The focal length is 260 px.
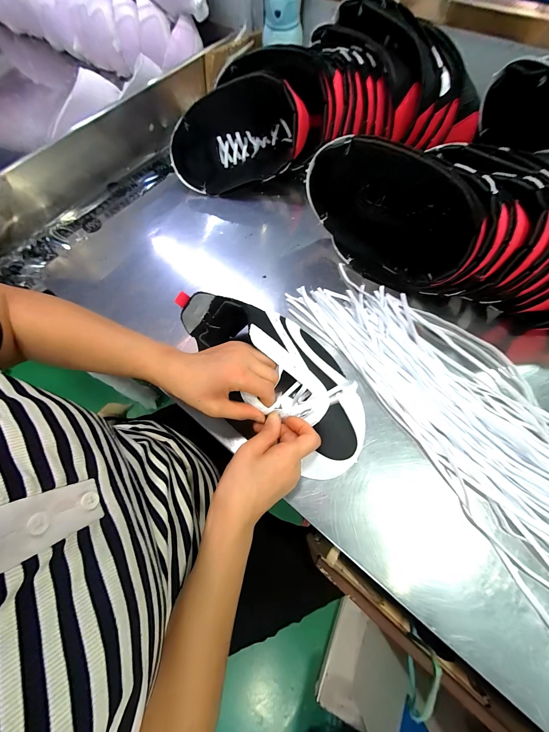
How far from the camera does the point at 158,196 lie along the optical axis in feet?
1.763

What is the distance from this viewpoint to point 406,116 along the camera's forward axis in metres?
0.421

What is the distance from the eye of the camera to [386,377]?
356mm

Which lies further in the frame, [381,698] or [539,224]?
[381,698]

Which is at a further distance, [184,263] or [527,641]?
[184,263]

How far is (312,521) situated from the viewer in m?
0.301

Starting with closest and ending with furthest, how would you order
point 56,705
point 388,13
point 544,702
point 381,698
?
1. point 56,705
2. point 544,702
3. point 388,13
4. point 381,698

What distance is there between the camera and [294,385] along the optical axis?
0.302 meters

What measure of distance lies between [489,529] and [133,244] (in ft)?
2.314

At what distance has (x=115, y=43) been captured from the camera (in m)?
0.594

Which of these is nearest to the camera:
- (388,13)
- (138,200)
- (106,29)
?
(388,13)

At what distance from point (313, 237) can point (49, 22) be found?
0.970m

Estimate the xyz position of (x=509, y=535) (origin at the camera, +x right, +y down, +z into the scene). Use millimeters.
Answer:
(259, 188, 286)

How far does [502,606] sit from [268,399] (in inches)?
12.71

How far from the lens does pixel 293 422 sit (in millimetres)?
290

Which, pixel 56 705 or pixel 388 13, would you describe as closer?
pixel 56 705

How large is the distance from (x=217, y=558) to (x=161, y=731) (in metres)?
0.112

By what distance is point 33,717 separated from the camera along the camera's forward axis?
114 mm

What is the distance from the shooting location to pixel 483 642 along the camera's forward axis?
259 mm

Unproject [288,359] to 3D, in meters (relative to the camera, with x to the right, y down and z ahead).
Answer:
(0.017, -0.008, 0.297)

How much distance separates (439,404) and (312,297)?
0.769 feet

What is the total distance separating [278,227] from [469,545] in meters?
0.543

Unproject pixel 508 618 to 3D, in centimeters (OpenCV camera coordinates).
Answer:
(24.0, 25.9, 26.5)
